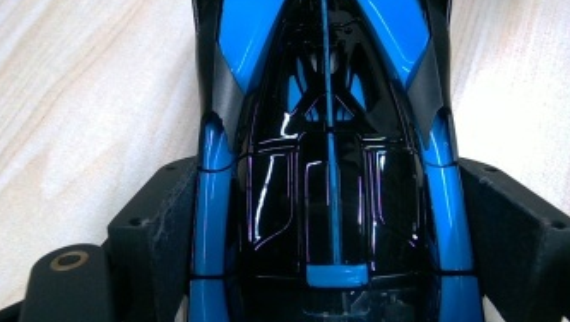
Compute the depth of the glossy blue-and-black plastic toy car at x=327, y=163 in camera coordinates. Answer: Approximately 78 millimeters
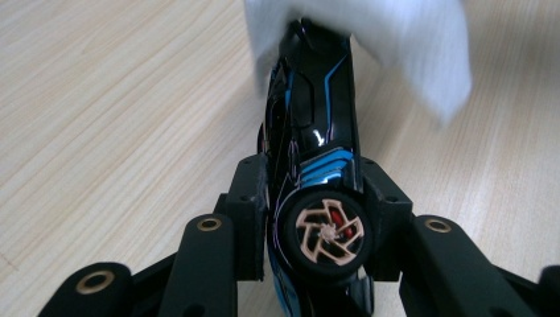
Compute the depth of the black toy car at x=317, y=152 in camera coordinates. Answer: Approximately 85 millimeters
